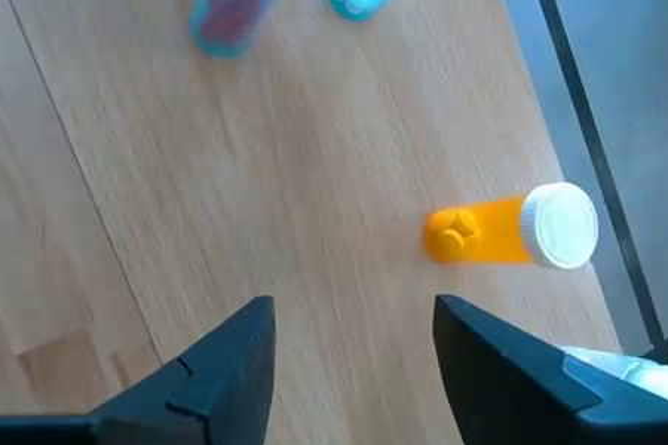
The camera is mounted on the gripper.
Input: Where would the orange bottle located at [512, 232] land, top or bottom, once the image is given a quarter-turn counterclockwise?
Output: Top.
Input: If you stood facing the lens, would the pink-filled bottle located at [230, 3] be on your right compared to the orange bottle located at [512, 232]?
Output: Yes.
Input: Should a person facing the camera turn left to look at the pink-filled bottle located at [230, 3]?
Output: No.
